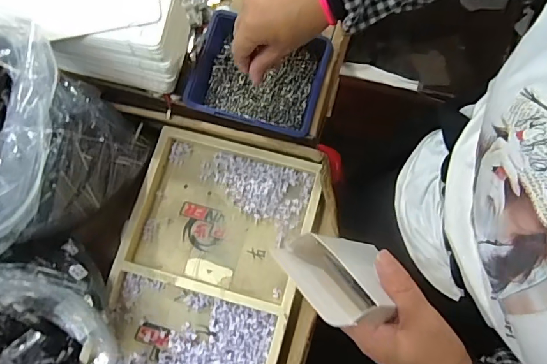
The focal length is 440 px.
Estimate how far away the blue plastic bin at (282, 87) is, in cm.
49.8
